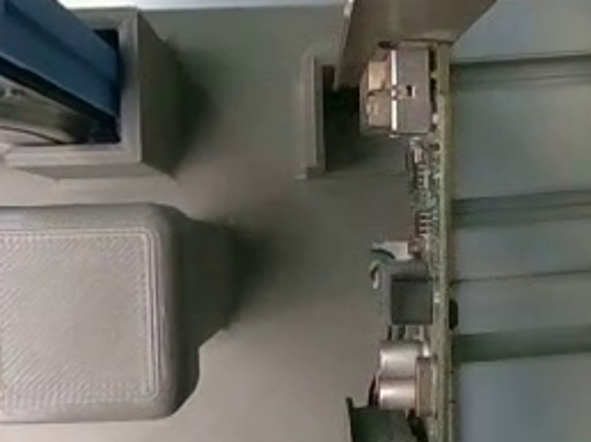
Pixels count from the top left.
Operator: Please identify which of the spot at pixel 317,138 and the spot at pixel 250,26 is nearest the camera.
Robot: spot at pixel 317,138
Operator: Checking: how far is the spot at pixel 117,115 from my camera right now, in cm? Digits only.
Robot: 22.5
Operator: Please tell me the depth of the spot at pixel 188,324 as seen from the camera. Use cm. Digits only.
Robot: 12.7
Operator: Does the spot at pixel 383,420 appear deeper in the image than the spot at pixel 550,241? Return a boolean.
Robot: false
